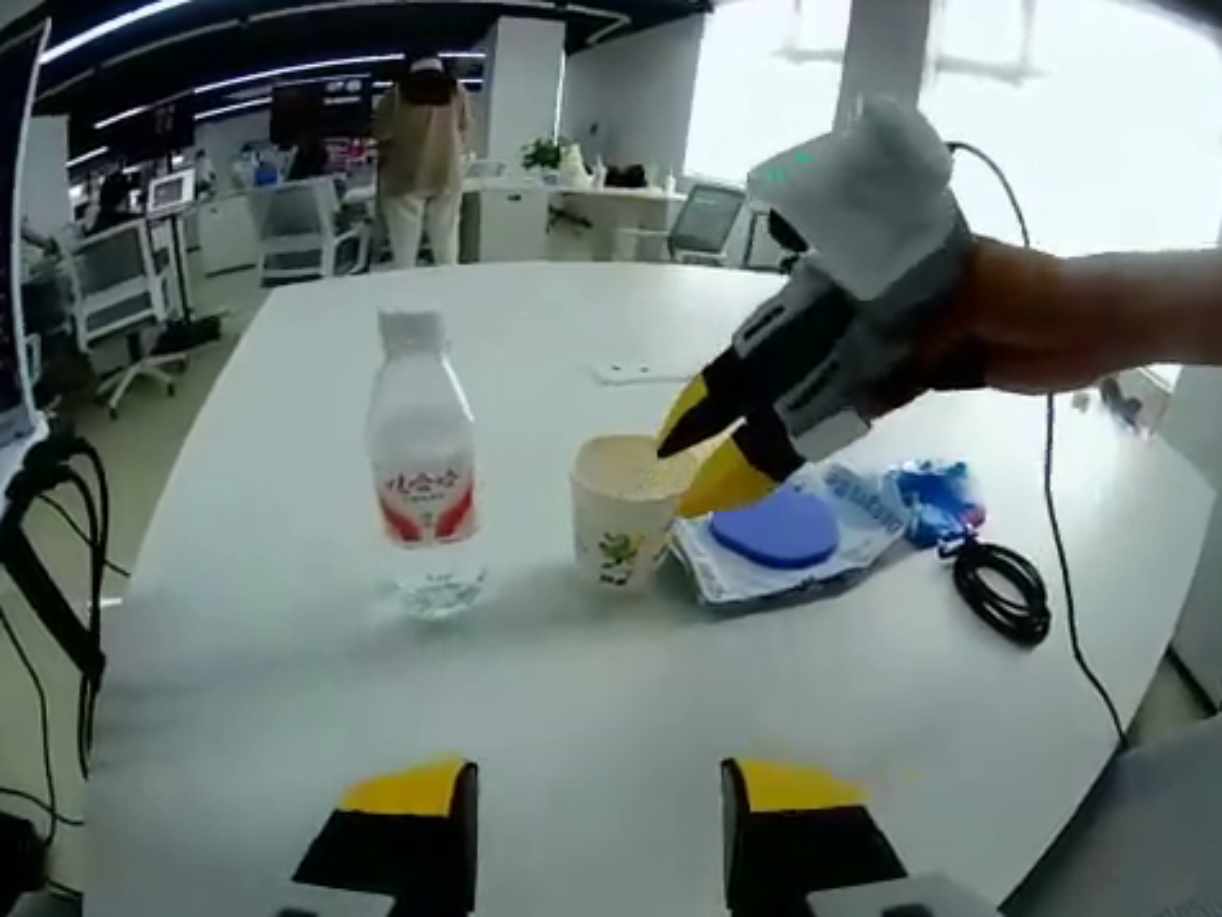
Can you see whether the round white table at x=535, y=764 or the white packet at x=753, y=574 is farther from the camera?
The white packet.
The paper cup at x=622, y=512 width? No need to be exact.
57mm.
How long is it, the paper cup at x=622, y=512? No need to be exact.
90mm.
